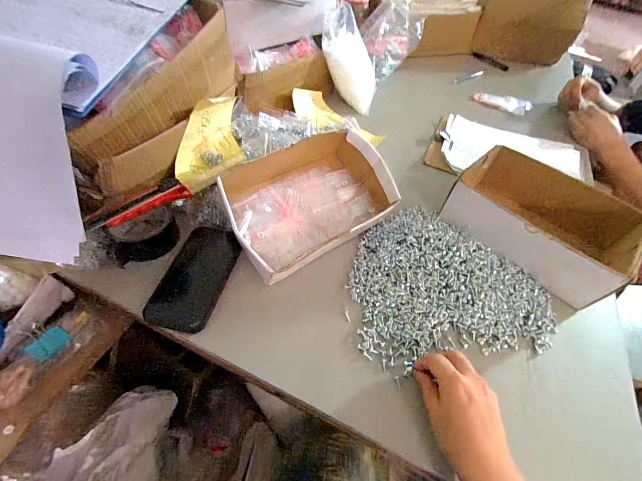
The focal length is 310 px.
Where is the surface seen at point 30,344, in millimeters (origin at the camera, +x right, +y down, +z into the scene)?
(-387, 139, 408)

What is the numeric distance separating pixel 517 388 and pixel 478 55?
113.9 centimetres

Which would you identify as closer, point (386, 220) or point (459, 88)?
point (386, 220)

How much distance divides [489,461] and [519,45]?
1.277 meters

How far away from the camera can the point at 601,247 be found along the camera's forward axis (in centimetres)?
52.3

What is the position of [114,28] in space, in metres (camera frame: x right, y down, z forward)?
(-0.278, -0.285, 0.412)

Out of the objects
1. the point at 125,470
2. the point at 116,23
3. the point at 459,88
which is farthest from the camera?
the point at 459,88

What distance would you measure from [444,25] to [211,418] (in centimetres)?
129.9

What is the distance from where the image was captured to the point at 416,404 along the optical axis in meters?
0.350

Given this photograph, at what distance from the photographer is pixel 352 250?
19.23 inches

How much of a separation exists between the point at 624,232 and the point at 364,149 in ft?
1.433

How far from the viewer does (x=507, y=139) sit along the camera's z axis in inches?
28.79

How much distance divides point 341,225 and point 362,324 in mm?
157

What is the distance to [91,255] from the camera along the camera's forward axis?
1.427 ft

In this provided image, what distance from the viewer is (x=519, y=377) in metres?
0.390

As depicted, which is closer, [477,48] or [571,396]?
[571,396]

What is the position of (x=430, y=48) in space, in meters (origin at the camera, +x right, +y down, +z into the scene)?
(0.371, -0.650, 1.037)

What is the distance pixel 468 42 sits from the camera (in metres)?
1.048

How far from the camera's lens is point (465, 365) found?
0.327 meters

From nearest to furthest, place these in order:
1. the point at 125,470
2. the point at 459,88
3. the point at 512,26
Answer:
the point at 125,470 → the point at 459,88 → the point at 512,26

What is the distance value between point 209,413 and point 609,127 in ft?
3.677

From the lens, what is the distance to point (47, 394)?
1.309 ft

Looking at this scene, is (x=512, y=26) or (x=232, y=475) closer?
(x=232, y=475)
